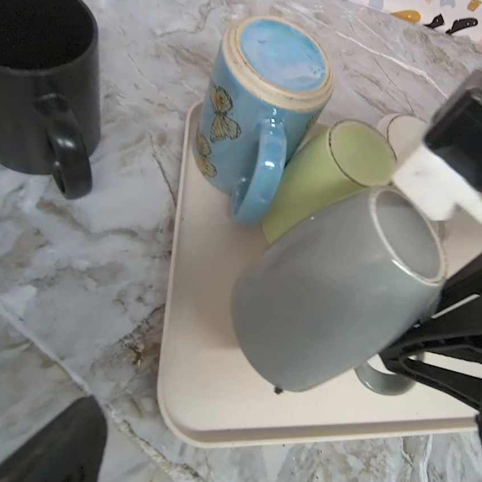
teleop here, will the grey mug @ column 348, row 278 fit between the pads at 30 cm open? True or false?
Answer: true
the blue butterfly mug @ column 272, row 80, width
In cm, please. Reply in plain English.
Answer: Close to 7.3 cm.
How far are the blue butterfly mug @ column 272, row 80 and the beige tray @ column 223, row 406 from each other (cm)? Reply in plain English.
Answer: That's roughly 19.9 cm.
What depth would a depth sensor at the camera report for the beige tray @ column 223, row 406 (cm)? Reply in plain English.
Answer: 24.8 cm, roughly.
